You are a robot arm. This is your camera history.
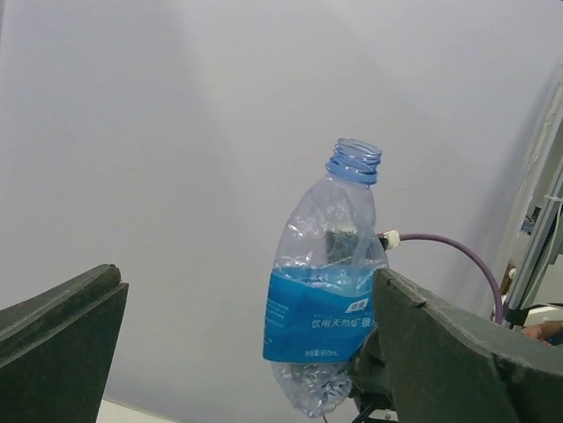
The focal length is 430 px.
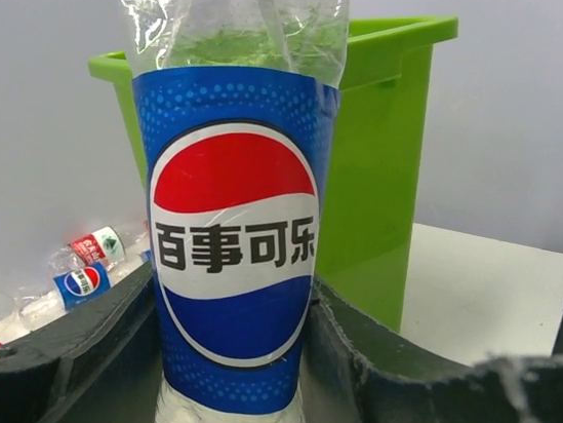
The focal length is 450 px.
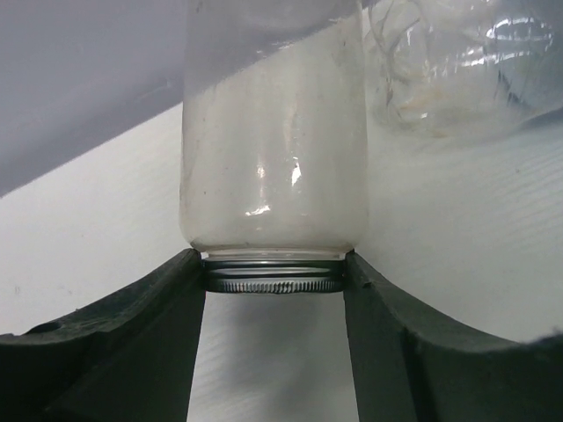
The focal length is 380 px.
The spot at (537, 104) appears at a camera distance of 15.0 cm.
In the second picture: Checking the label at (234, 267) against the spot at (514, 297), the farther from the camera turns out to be the spot at (514, 297).
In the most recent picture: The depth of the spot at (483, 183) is 16.8 cm.
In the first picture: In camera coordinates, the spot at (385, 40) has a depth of 77.3 cm.
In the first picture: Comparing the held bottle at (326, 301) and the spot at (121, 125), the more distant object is the spot at (121, 125).
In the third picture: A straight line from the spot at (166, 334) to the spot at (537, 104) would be 16.1 cm long.
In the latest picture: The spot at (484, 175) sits 16.9 cm from the camera.
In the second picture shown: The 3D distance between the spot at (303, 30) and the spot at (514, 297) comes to 65.5 cm.
